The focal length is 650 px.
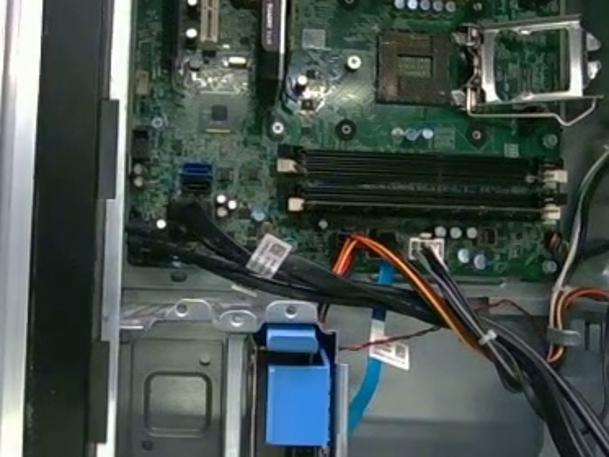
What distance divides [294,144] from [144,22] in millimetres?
108

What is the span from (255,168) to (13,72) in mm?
154

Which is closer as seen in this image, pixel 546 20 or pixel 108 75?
pixel 108 75

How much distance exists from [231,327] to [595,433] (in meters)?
0.17

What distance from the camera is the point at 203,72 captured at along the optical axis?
359mm

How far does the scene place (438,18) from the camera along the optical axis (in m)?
0.38

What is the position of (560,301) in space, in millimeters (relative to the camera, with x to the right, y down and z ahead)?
(137, 39, 357)

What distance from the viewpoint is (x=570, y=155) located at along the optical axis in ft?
1.29

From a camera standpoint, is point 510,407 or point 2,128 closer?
point 2,128

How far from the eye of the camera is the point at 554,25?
36.4 centimetres

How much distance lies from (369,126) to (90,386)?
228 millimetres

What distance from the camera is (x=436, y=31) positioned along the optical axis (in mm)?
378

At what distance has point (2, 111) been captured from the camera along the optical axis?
364 mm

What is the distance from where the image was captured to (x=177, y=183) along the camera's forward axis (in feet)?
1.16

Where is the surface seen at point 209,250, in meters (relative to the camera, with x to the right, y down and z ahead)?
(-0.045, 0.010, 0.304)

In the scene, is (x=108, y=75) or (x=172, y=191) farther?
(x=172, y=191)

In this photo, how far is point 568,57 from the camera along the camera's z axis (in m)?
0.36

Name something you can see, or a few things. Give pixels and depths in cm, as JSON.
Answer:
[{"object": "motherboard", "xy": [394, 84], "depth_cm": 37.1}]
